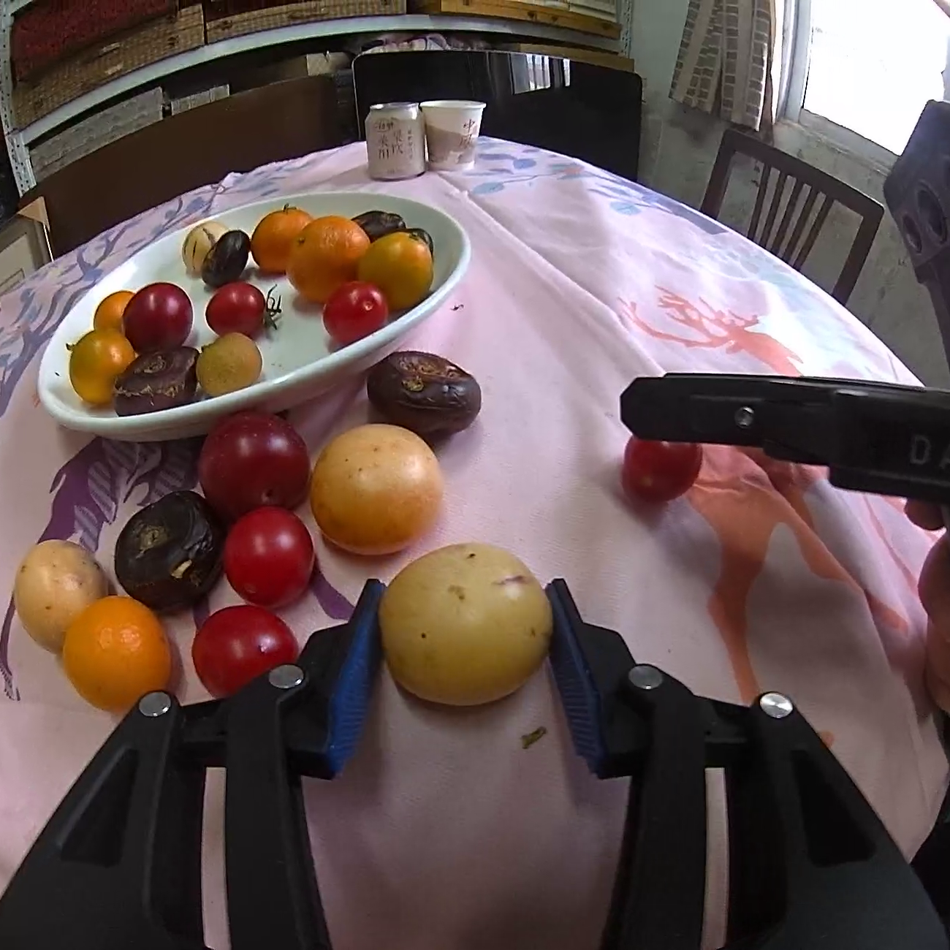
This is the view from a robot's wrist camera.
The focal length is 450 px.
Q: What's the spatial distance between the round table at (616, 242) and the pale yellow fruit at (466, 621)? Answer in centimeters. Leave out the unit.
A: 29.5
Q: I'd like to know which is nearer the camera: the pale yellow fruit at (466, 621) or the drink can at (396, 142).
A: pale yellow fruit
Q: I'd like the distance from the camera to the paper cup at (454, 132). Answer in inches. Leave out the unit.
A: 15.2
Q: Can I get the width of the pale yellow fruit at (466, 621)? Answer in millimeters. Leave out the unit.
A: 41
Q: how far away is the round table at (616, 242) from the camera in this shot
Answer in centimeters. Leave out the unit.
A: 27.9
